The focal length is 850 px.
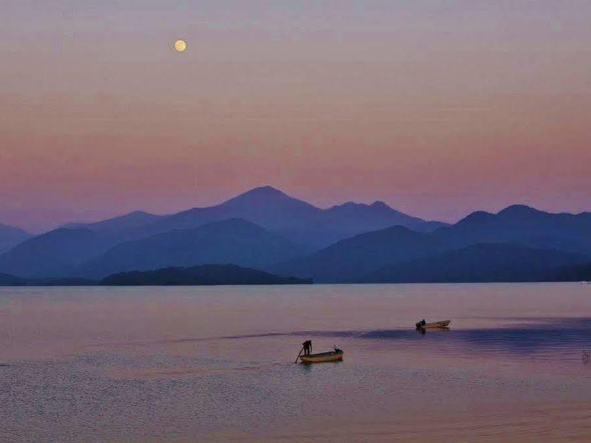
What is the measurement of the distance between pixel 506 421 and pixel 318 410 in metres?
12.0

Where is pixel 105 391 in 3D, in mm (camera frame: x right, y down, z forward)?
(-14310, 12807, 63865)

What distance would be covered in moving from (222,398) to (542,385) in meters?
23.2

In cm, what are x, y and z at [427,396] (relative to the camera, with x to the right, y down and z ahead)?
(903, 1194, 5808)

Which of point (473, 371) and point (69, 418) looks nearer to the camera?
point (69, 418)

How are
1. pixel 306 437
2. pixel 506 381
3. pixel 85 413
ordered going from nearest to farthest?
pixel 306 437
pixel 85 413
pixel 506 381

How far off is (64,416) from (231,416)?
1058cm

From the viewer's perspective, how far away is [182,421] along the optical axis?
166 ft

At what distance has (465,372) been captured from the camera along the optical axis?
71.4 meters

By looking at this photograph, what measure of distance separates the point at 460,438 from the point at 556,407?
38.9ft

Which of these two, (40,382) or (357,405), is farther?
(40,382)

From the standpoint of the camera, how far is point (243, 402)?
57764 millimetres

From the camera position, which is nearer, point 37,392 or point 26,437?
point 26,437

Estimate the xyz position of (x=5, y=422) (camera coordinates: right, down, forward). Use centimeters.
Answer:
(-1756, 1220, 5135)

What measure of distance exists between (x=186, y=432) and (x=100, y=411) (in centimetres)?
986

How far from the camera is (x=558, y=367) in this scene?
73.5 meters

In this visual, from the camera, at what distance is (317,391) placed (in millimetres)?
62540

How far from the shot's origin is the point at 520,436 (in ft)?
145

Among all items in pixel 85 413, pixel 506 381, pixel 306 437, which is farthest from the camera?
pixel 506 381

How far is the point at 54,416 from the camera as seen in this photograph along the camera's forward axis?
53.5 m

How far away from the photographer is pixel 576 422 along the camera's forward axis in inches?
1876

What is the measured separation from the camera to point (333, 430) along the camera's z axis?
46.7 meters

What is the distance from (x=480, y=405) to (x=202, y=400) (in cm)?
1883
